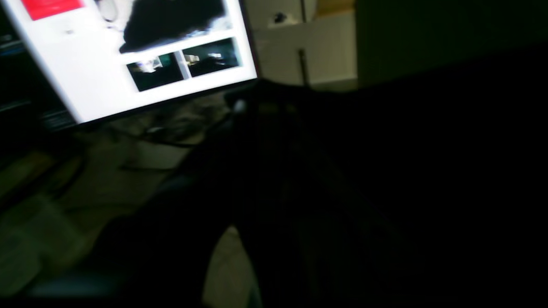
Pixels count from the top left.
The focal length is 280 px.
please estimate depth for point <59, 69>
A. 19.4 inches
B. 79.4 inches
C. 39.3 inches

A

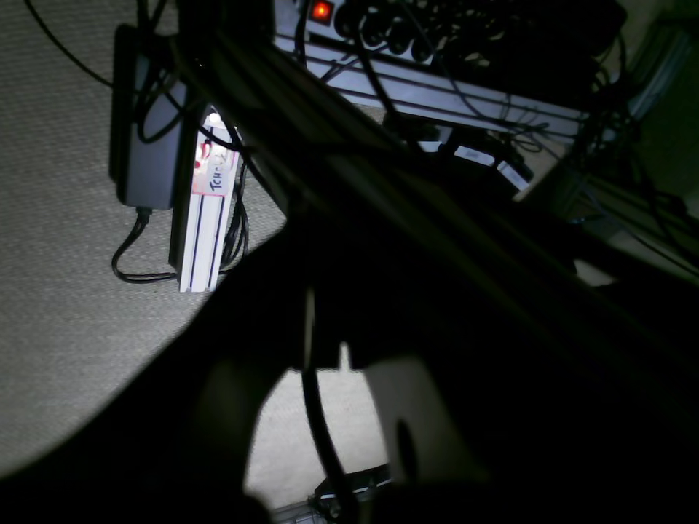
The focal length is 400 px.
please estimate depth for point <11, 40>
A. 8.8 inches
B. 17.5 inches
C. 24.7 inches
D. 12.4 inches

B

